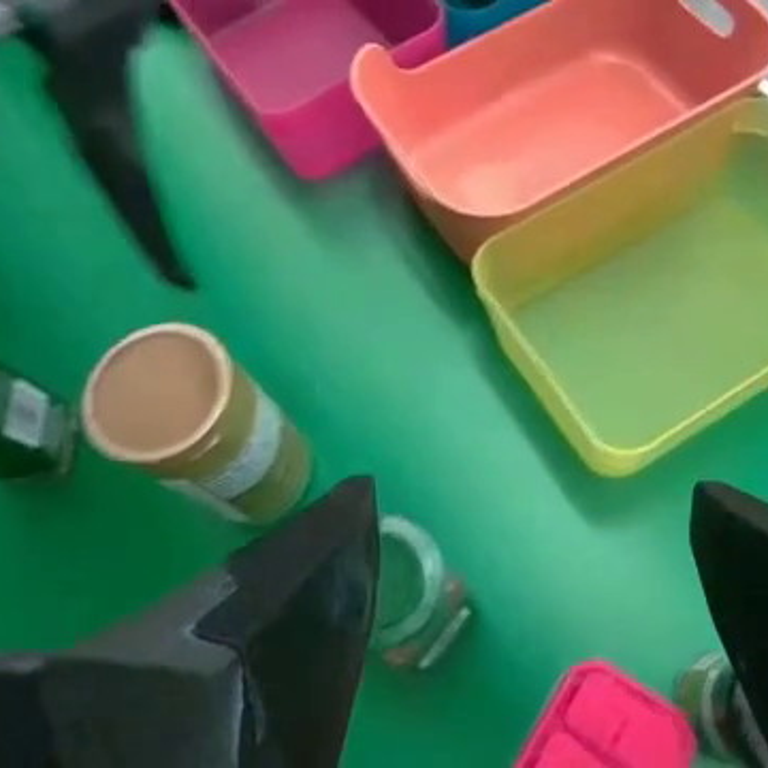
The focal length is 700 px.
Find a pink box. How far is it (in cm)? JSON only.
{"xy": [611, 726], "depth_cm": 23.2}
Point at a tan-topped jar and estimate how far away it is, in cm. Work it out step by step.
Location: (184, 419)
Opposite edges: (172, 484), (233, 361)
Size in pixels = √((233 - 172)² + (484 - 361)²) = 137 px
Real size ≈ 5.4 cm
Depth = focal length · real size / size in pixels = 700 · 5.4 / 137 = 27.6 cm
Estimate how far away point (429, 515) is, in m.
0.351
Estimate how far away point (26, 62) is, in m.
0.516
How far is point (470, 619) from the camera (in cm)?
32.9
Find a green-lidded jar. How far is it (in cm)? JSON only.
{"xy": [5, 423], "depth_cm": 33.0}
